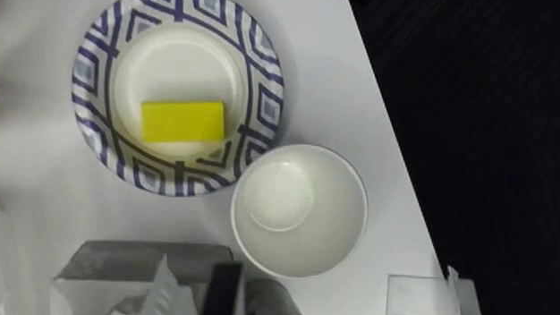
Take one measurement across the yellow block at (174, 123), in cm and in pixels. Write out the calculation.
Real size ≈ 6.1 cm
Endpoints: (140, 123), (224, 123)
Size in pixels = 224 - 140 = 84 px
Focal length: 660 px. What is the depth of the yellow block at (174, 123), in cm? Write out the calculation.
Depth = focal length * real size / size in pixels = 660 * 6.1 / 84 = 47.9 cm
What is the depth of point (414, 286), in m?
0.565
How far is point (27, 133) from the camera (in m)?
0.495
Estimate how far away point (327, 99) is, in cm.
53.3
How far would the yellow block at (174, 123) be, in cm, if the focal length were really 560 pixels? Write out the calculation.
Depth = focal length * real size / size in pixels = 560 * 6.1 / 84 = 40.7 cm
